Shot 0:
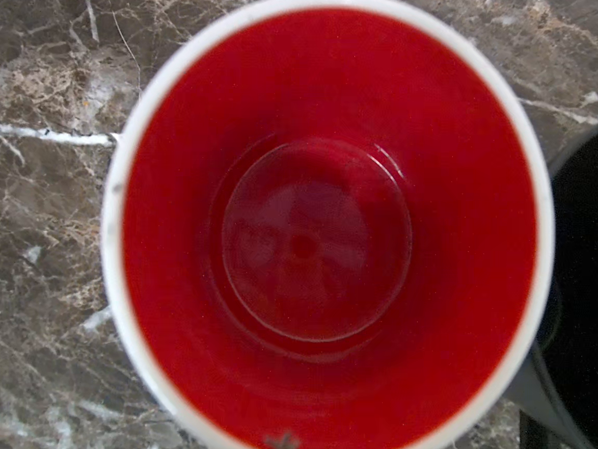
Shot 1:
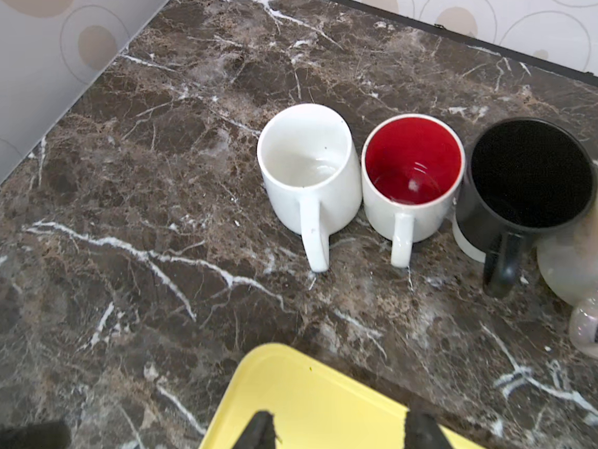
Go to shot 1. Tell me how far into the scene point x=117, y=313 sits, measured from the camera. I'd estimate 36.7 centimetres.
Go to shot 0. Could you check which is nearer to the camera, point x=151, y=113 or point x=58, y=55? Closer: point x=151, y=113
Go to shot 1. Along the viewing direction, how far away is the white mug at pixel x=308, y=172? It's 36.1 centimetres away.
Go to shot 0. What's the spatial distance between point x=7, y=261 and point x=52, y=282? Approximately 2.6 centimetres.
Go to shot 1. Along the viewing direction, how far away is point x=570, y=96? Point x=570, y=96 sits about 35.9 centimetres away.
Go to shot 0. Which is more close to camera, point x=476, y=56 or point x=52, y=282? Point x=476, y=56 is nearer the lens.
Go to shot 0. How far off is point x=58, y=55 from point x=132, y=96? My estimate is 4.9 centimetres.
